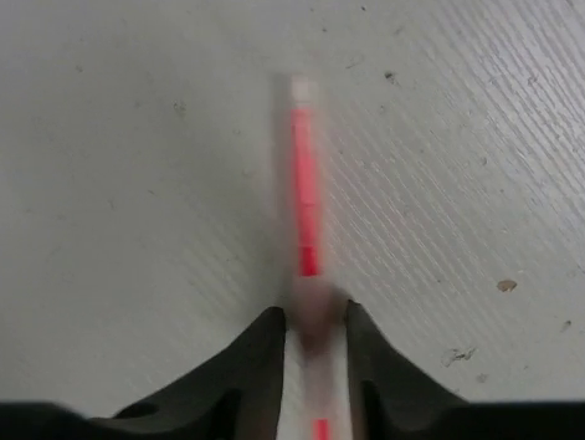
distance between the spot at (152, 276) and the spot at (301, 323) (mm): 46
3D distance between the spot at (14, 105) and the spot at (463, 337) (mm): 143
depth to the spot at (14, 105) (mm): 138
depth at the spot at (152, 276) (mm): 148
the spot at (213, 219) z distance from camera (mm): 142
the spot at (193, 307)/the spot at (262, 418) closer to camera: spot at (262, 418)
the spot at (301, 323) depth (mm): 148
